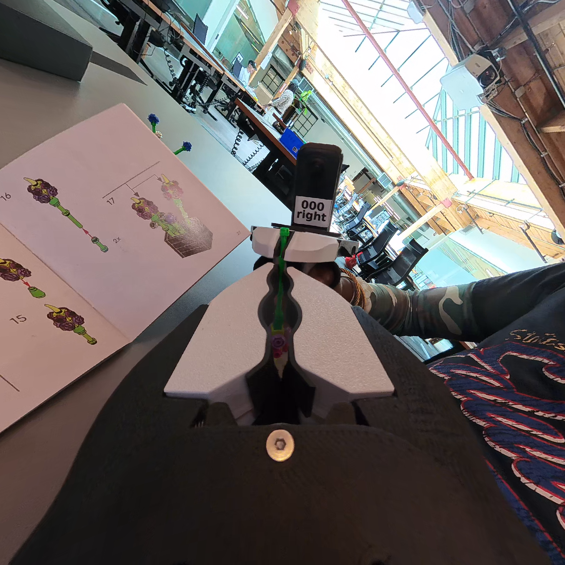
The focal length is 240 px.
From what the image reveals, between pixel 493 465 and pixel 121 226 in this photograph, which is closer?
pixel 121 226

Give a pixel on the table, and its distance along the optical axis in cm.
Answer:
(76,101), 27.4 cm

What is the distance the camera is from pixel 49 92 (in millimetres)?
249

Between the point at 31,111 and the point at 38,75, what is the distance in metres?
0.09

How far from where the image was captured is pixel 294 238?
0.450 feet

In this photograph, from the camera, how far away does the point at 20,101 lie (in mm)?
210

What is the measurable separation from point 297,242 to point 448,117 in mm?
6826

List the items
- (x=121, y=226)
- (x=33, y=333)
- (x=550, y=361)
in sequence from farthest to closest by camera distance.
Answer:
(x=550, y=361) > (x=121, y=226) > (x=33, y=333)

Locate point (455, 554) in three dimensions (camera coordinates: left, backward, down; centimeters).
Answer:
(-2.7, -3.7, 4.2)

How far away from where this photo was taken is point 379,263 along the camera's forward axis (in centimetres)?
333.0

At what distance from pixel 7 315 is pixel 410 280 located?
303.2cm

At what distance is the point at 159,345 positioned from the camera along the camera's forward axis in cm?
7.7

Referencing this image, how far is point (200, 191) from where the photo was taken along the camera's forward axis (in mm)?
167

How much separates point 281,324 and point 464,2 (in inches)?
180.95

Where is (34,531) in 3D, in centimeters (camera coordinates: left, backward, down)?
(4.4, -4.3, 4.5)

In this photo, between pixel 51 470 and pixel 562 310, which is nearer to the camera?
pixel 51 470

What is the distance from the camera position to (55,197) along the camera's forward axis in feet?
0.47

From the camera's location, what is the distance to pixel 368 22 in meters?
4.53
